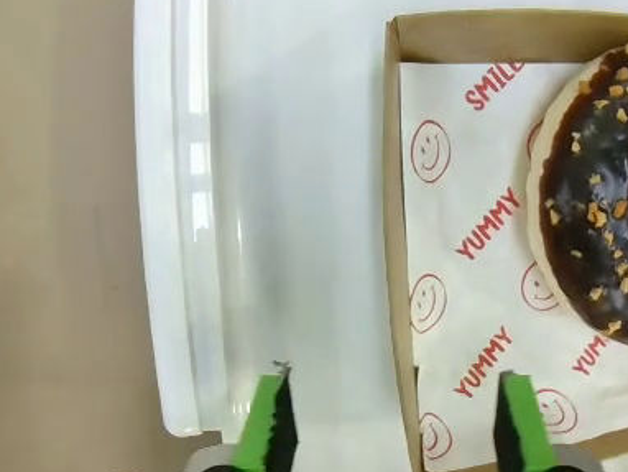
> the depth at pixel (291, 265)? I need it in cm.
17.3 centimetres.
> What's the camera depth reading for pixel (564, 242)? I need it in cm.
14.6 centimetres.
> what is distance of pixel (474, 329) to the camera
I need it in cm.
18.1 centimetres.
> What's the depth to pixel (420, 362)? I need it in cm.
17.8 centimetres.
> Need depth of pixel (293, 106) from the camera. I need it in cm.
16.5 centimetres.
> What's the spatial distance between pixel (474, 329) and pixel (291, 265)? I need it in cm.
6.1 centimetres.
> How distant is pixel (564, 242) from pixel (293, 106)? I need it in cm.
8.3 centimetres.
